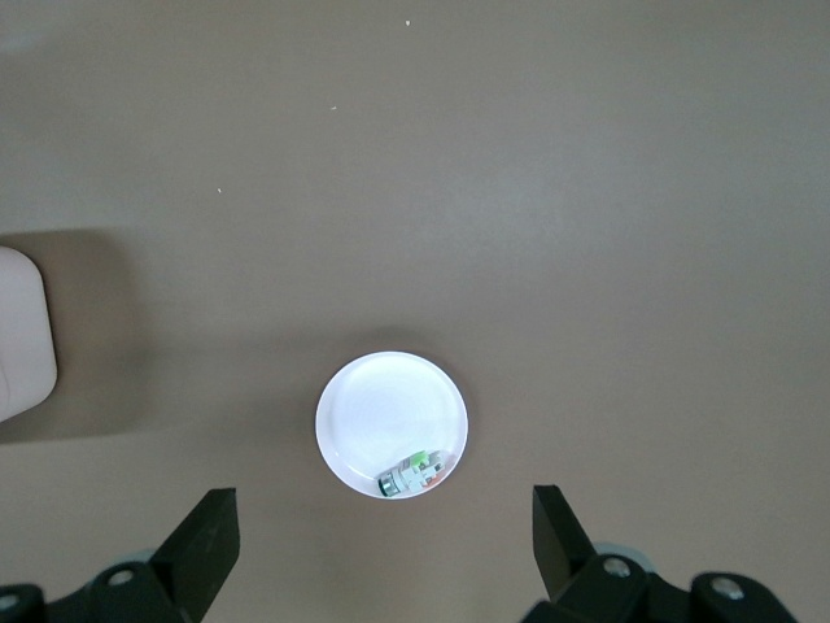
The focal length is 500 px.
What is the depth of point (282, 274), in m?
0.607
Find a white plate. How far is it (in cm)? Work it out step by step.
Pixel: (391, 408)
Opposite edges: (317, 425), (467, 425)
Size in the image = 467 - 317 = 150 px
Real size ≈ 18.4 cm
Distance from the camera = focal length · real size / size in the image = 500 · 18.4 / 150 = 61.3 cm
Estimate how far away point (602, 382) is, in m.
0.615
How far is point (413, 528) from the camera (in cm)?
63.9
